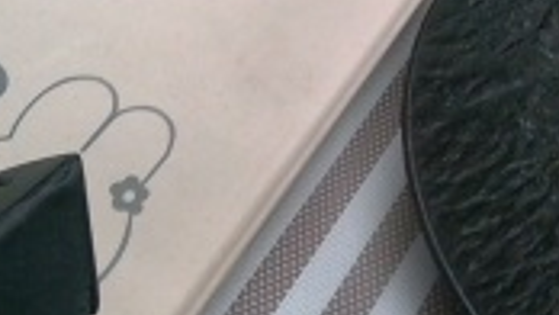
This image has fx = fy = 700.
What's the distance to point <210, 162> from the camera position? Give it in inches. around 8.6 inches
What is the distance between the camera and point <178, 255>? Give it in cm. around 20.7 centimeters
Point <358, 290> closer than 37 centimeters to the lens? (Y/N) Y
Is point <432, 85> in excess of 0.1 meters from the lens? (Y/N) Y
